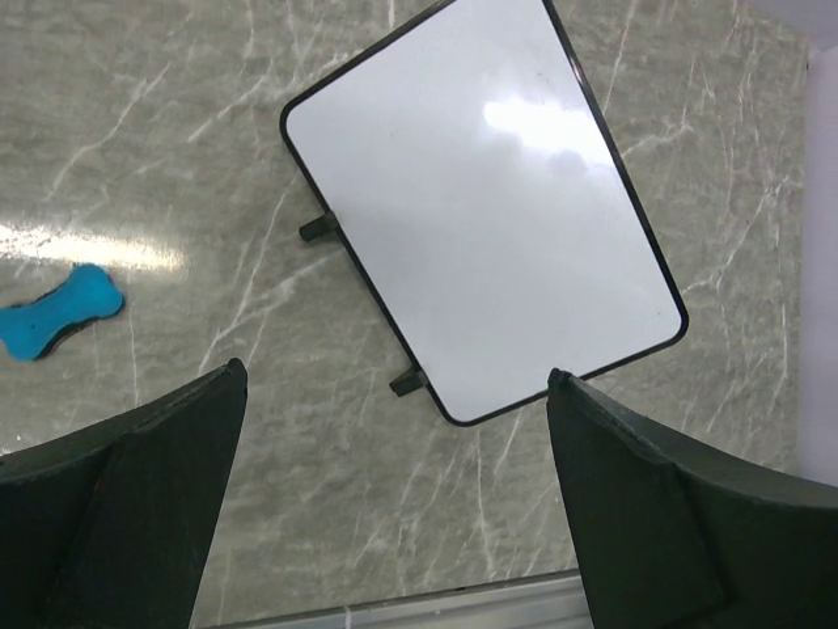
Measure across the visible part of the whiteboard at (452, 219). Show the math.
True size: about 20.7 cm
Endpoints: (357, 262), (613, 147)
Size in the image = sqrt((613 - 357)^2 + (262 - 147)^2) = 281 px
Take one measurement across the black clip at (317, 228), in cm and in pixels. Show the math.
True size: about 3.1 cm
Endpoints: (301, 238), (335, 218)
Size in the image = sqrt((335 - 301)^2 + (238 - 218)^2) = 39 px
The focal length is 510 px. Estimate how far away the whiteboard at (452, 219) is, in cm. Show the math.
Depth = focal length * true size / size in the image = 510 * 20.7 / 281 = 37.6 cm
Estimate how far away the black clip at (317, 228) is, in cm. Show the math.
Depth = focal length * true size / size in the image = 510 * 3.1 / 39 = 40.5 cm
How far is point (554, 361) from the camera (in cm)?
41.2
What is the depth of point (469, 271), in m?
0.401
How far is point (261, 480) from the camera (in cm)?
40.1
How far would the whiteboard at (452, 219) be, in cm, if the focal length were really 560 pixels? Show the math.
Depth = focal length * true size / size in the image = 560 * 20.7 / 281 = 41.3 cm
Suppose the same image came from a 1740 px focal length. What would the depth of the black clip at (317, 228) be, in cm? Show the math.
Depth = focal length * true size / size in the image = 1740 * 3.1 / 39 = 138.3 cm
